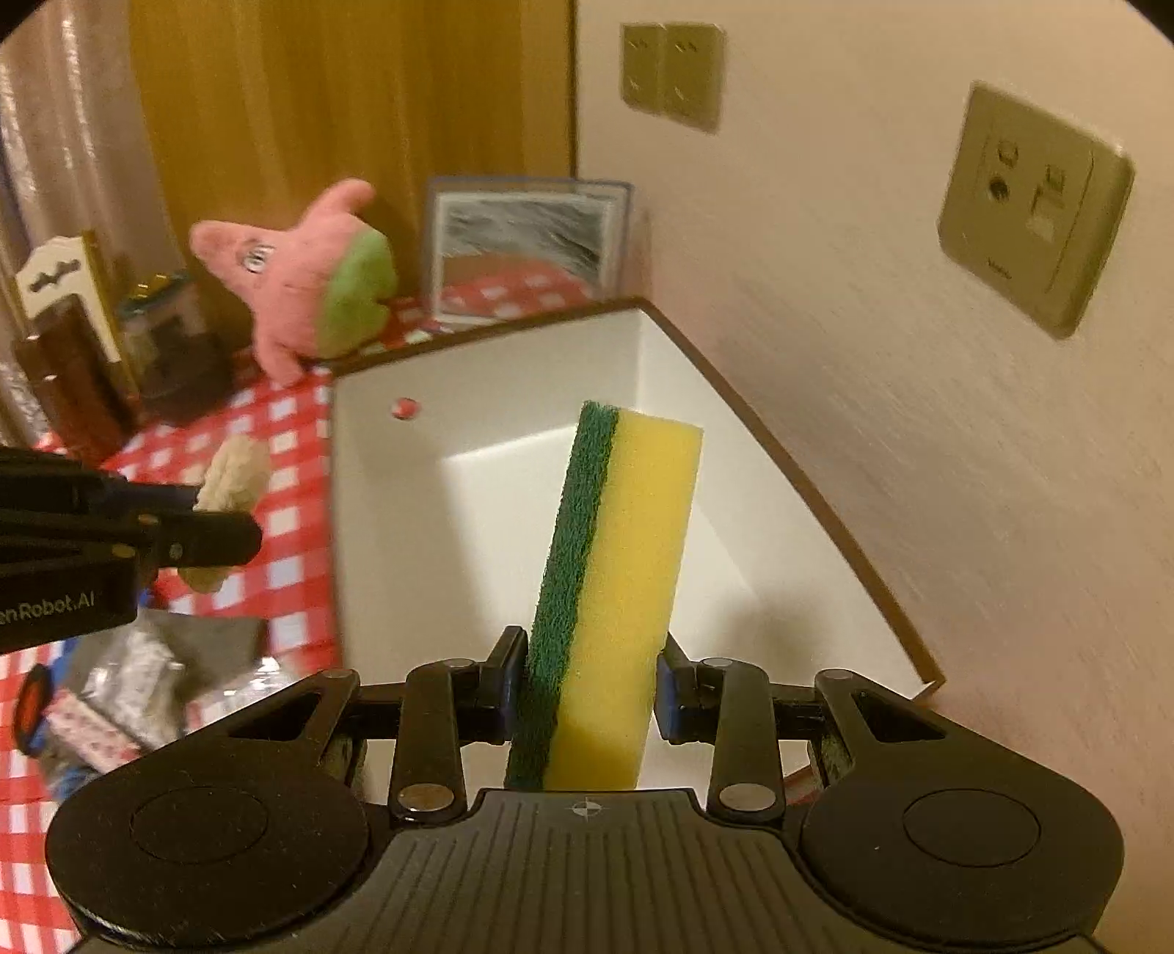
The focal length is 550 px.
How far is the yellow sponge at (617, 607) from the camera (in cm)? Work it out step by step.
Actual size ≈ 2.9 cm
Endpoints: (541, 592), (669, 618)
Size in pixels = √((669 - 541)² + (618 - 592)²) = 131 px
Depth = focal length · actual size / size in pixels = 550 · 2.9 / 131 = 12.2 cm
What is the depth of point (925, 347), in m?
0.234
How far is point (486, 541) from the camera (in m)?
0.394
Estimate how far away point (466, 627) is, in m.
0.347
